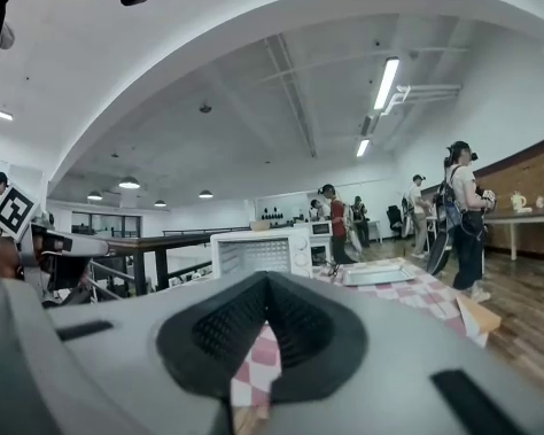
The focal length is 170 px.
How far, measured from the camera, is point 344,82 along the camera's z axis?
2.533 meters

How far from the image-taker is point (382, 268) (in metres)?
0.855

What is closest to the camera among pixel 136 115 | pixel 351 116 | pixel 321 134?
pixel 136 115

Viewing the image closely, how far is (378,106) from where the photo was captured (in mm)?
2463

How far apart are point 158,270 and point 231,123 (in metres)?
3.807

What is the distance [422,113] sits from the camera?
283.5cm

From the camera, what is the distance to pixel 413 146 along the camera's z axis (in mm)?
3696

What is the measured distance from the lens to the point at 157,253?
940 millimetres

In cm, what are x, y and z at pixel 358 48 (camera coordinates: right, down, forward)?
(137.0, -252.6, 174.3)

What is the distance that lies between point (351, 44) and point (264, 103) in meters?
2.030

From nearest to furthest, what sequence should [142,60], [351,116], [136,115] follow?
[142,60] → [136,115] → [351,116]

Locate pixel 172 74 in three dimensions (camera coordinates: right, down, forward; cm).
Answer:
(-72.9, -101.3, 88.6)

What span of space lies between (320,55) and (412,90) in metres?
1.646

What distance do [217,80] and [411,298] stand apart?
11.634 feet

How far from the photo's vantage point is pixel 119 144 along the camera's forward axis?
3.677m

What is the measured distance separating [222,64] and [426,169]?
510.6 cm

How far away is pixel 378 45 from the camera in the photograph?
1.607m

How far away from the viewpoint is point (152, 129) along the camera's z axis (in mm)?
3401

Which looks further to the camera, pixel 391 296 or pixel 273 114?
pixel 273 114

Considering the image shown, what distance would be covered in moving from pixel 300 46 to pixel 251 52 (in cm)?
73.3

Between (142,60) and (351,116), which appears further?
(351,116)

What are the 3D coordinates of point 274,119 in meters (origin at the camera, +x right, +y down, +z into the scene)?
(0.074, -2.364, 3.784)

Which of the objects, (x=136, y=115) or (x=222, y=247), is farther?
(x=136, y=115)
